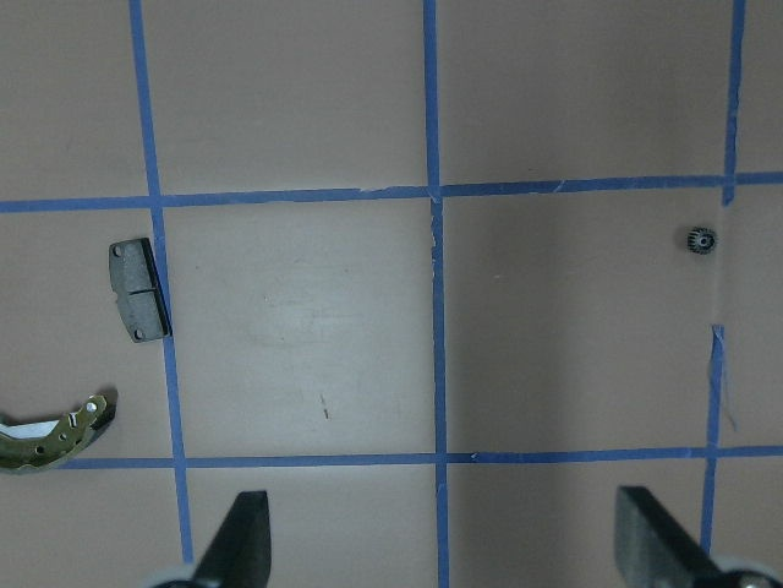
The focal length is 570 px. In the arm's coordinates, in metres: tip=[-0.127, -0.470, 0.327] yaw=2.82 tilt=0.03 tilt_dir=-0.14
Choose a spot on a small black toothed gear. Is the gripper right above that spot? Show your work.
Small black toothed gear: at (702, 239)
Spot straight below the gripper: (422, 316)
Gap right in the image ≈ 0.233 m
Gap up in the image ≈ 0.062 m
Image right, in the arm's axes = (cos(yaw), sin(yaw)) = (cos(2.82), sin(2.82)) = (-0.949, 0.316)
Image up, in the arm's axes = (-sin(yaw), cos(yaw)) = (-0.316, -0.949)
Move = gap right * image right + gap up * image up = 0.233 * (-0.949, 0.316) + 0.062 * (-0.316, -0.949) = (-0.241, 0.015) m
Target = tip + move = (-0.127, -0.470) + (-0.241, 0.015) = (-0.368, -0.455) m
Distance to move = sqrt((-0.241)^2 + 0.015^2) = 0.241 m
Lined up (within 0.02 m)? 0.241 >= 0.02, so no
